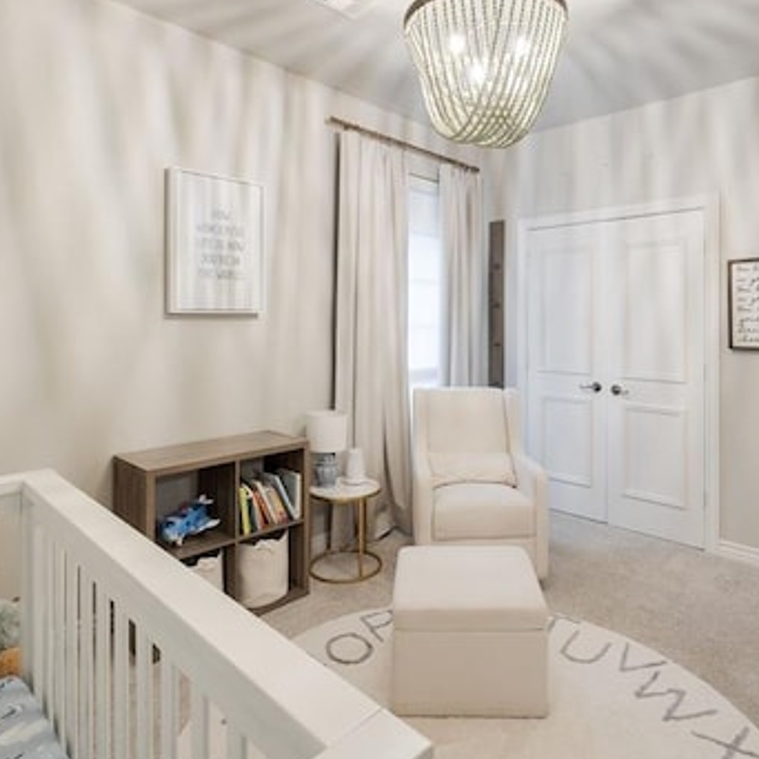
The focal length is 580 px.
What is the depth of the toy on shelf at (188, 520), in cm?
234.6
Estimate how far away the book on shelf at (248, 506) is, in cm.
248.4
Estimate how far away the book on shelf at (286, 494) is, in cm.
261.5
